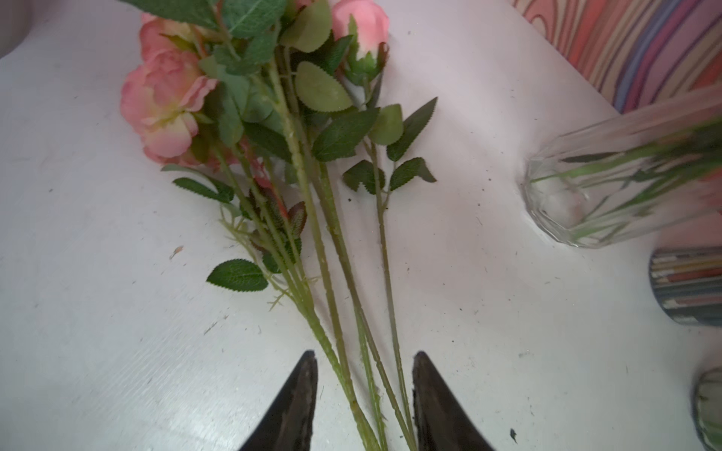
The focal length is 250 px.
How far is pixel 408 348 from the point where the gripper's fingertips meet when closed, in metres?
0.13

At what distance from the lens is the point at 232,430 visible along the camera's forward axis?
167 mm

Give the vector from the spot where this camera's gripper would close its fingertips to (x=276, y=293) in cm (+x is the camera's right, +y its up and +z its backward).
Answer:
(-6.6, -0.1, -9.7)

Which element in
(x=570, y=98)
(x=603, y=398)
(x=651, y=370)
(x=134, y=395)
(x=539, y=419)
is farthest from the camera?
(x=570, y=98)

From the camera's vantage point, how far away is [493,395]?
8.57 inches

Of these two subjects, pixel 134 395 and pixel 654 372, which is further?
pixel 654 372

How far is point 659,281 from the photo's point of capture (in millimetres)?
290

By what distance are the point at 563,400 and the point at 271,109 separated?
1.114ft

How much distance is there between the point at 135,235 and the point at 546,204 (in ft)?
1.16

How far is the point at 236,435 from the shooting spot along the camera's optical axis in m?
0.17

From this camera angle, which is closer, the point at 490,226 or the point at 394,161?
the point at 394,161

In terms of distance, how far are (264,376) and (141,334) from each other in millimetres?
84

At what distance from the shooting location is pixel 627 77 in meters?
0.35

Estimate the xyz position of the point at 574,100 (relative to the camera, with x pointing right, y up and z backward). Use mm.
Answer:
(281, 150, -333)

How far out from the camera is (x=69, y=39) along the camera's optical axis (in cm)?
19.3

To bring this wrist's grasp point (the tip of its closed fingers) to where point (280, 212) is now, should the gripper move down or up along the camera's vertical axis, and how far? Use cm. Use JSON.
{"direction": "up", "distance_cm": 5.7}

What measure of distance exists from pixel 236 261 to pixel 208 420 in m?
0.10

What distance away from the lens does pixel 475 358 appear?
0.22 metres

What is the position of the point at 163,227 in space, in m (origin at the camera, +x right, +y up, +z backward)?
(-0.144, -0.004, -0.182)

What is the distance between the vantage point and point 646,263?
301mm

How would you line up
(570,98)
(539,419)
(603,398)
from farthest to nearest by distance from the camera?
1. (570,98)
2. (603,398)
3. (539,419)

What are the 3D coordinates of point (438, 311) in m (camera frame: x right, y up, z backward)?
(0.067, -0.074, -0.222)

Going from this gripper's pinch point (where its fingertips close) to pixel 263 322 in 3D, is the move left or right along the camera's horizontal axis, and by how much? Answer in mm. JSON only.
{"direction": "left", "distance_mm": 73}

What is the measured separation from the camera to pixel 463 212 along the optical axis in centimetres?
25.1

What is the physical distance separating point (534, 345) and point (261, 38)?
0.31 m

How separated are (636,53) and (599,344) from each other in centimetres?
35.2

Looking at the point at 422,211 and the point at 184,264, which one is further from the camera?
the point at 422,211
